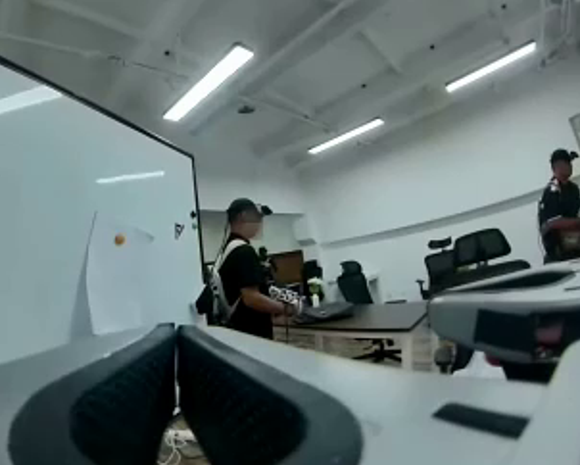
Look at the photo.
**Question:** Please report the distance between the lens and the paper at (121,279).
**Answer:** 67 centimeters

**Question:** Please tell me the depth of the spot at pixel (254,175) as seen from the camera.
**Answer:** 602 centimeters

**Question:** The spot at pixel (154,141) vs the spot at pixel (70,289): is the first one farther from the camera? Reply YES or NO.
**Answer:** YES

**Question:** Not the pixel distance, the real one: how far is the paper at (121,279) from the spot at pixel (70,289)?
**Answer:** 17 centimeters

**Question:** camera to the spot at pixel (60,258) distance pls
**Answer:** 49 centimeters

